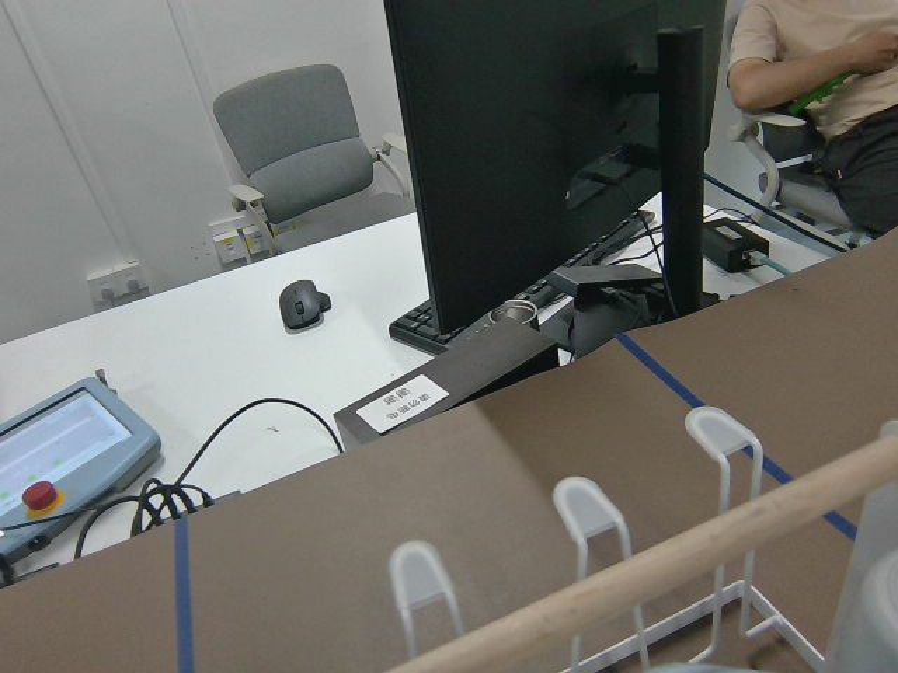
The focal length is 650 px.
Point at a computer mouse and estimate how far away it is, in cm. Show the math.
Position in the image: (303, 304)
Edge pixels: (281, 310), (328, 295)
Size in pixels = √((328 - 281)² + (310 - 295)²) = 49 px
Physical size ≈ 7.5 cm
Distance from the camera = focal length × physical size / size in pixels = 650 × 7.5 / 49 = 99.5 cm
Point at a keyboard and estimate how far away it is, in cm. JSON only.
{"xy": [416, 330], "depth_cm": 83.2}
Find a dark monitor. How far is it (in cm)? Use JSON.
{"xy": [522, 108], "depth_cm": 54.5}
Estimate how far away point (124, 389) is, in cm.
86.6
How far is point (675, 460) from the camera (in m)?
0.46
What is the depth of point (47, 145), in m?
1.98
